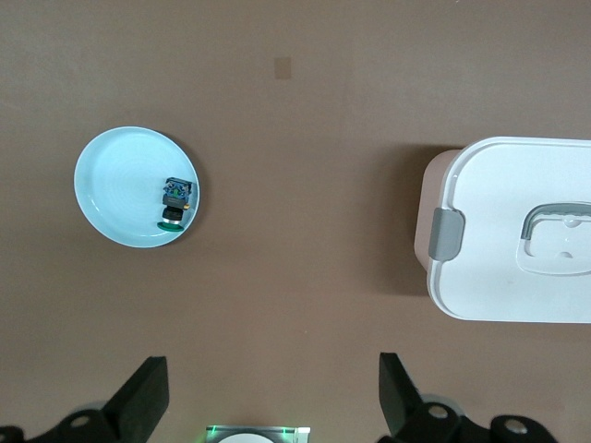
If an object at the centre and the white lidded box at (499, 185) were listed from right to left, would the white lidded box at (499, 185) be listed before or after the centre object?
Before.

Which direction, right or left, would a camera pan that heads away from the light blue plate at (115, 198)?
Right.

